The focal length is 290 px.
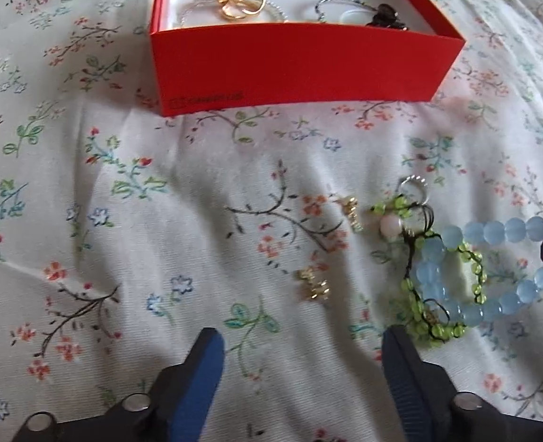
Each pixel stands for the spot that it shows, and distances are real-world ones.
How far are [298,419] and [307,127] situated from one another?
147 mm

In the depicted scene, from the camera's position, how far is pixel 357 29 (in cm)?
15.7

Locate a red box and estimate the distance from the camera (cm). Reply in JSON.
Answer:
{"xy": [296, 57], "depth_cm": 17.0}

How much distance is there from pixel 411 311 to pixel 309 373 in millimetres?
56

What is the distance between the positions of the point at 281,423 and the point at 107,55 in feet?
0.793

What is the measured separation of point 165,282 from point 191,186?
0.159ft

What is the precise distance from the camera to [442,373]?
0.268 feet

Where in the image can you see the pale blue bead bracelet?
(486, 270)

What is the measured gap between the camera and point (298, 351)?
13.7 cm

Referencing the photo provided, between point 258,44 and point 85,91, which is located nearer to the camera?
point 258,44

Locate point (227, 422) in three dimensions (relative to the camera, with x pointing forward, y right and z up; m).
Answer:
(0.118, -0.019, -0.077)

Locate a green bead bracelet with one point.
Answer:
[424,312]

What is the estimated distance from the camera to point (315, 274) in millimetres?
152

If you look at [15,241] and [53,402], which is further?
[15,241]

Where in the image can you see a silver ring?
(414, 186)

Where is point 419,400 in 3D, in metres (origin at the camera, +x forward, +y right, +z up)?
(0.073, 0.036, -0.044)

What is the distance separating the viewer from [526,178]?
0.187 meters

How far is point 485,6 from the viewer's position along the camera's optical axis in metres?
0.303

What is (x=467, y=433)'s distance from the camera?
0.196 ft

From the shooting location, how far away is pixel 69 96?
0.179 metres

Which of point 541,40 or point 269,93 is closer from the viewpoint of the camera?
point 269,93
